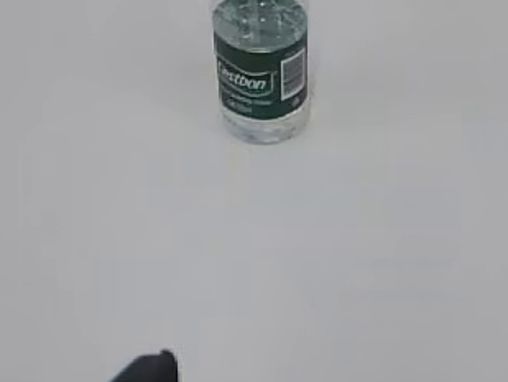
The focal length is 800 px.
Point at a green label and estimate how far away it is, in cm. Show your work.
Position in the image: (263, 86)
Opposite edges: (217, 76), (306, 76)
Size in the image = 306 - 217 = 89 px
Actual size ~ 5.3 cm
Distance = focal length * actual size / size in the image = 800 * 5.3 / 89 = 47.6 cm
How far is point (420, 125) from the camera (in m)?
0.545
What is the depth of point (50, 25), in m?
0.593
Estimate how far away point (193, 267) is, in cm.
45.7
